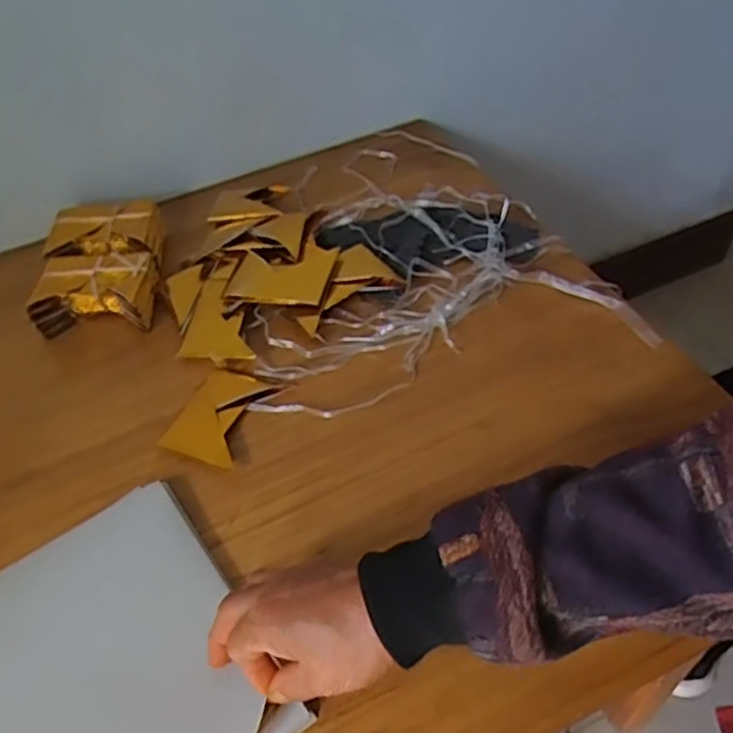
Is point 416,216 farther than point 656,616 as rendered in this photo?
Yes

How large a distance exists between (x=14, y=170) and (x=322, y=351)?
406 millimetres

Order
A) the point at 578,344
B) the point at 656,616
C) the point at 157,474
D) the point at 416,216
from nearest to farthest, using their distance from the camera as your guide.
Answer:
1. the point at 656,616
2. the point at 157,474
3. the point at 578,344
4. the point at 416,216

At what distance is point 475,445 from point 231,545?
19.7 centimetres

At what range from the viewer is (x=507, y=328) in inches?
23.69

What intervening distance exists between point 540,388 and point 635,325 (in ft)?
0.348

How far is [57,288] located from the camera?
64.0 centimetres

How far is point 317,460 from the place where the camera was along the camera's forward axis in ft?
1.727

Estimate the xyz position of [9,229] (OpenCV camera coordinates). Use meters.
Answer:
(-0.393, -0.145, 0.790)

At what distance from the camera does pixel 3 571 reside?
474 millimetres

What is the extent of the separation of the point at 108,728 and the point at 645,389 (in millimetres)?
450

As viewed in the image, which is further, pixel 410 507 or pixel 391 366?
pixel 391 366

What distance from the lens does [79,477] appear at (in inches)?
21.00

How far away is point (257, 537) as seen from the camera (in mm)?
484

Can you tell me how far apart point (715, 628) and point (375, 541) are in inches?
9.15

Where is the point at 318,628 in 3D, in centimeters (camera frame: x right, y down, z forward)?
(-2.4, 13.3, 33.1)

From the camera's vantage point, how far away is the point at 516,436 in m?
0.521

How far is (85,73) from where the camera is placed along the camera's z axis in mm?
672

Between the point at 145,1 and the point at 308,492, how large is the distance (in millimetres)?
425

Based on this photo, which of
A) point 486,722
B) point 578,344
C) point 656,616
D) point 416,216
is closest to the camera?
point 656,616

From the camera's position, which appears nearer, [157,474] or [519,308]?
[157,474]

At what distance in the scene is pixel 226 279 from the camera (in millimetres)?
655

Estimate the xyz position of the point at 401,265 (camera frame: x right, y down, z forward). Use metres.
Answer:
(0.034, -0.089, 0.646)
